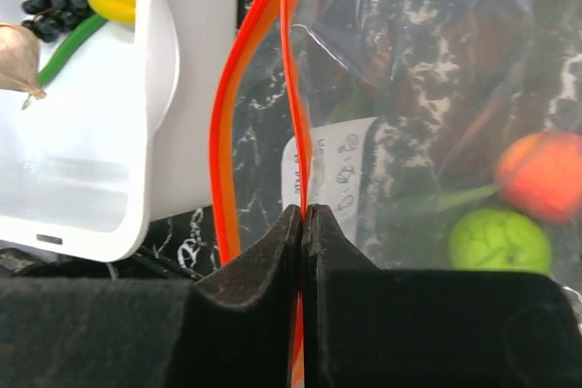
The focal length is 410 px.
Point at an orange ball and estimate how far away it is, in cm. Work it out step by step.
Pixel: (547, 163)
Edge pixels: (531, 215), (558, 133)
Span in pixels = √((558 - 531)² + (215 - 133)²) = 86 px
Actual span ≈ 6.7 cm
Depth = focal length × actual span / span in pixels = 410 × 6.7 / 86 = 31.9 cm
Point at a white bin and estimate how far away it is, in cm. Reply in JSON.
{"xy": [55, 176], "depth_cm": 55.5}
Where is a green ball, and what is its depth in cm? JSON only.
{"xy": [500, 242], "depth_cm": 33.0}
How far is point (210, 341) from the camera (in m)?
0.046
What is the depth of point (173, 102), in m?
0.333
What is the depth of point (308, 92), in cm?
40.4
